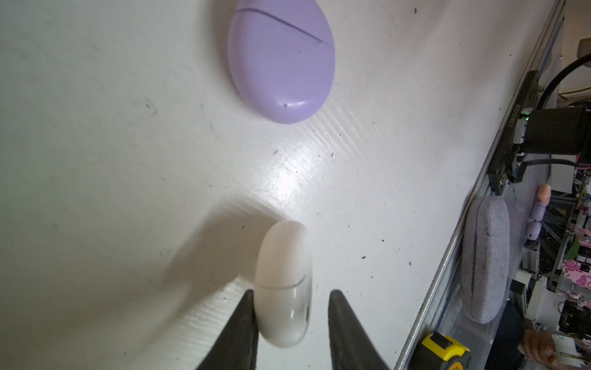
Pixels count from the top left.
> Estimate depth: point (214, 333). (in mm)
approximately 106 millimetres
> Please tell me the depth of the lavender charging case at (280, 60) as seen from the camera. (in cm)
approximately 7.9 centimetres
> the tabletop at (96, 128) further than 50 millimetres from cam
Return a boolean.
true
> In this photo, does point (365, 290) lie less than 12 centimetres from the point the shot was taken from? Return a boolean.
false
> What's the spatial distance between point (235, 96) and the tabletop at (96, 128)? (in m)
approximately 0.049 metres
